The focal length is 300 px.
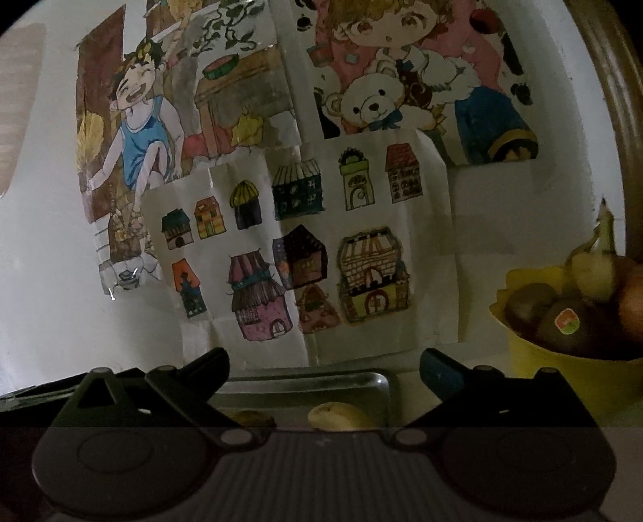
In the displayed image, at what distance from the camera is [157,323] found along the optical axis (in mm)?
404

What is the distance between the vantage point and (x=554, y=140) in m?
0.26

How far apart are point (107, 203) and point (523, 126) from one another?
581mm

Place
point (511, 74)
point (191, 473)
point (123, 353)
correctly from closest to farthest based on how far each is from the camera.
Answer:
1. point (191, 473)
2. point (511, 74)
3. point (123, 353)

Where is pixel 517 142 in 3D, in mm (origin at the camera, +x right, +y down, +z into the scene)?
(225, -158, 270)

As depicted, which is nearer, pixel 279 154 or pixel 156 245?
pixel 279 154

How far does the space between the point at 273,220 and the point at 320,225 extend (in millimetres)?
53

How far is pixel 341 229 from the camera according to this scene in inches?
12.84

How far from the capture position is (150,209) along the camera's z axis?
347mm

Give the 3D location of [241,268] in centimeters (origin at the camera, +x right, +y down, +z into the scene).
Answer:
(-10.1, -1.0, 35.4)

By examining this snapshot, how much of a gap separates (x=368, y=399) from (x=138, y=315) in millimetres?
368

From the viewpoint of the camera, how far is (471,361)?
1.116 ft

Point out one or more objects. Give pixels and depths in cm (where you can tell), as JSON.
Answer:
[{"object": "orange fruit", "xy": [633, 301]}, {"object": "pale yellow fruit", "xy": [340, 416], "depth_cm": 27.2}, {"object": "yellow bowl", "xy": [592, 379]}]

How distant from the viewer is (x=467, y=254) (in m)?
0.32

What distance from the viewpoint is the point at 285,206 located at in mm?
322

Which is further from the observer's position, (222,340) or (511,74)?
(222,340)

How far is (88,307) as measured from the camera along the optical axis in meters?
0.42

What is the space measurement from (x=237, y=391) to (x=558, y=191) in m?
0.51
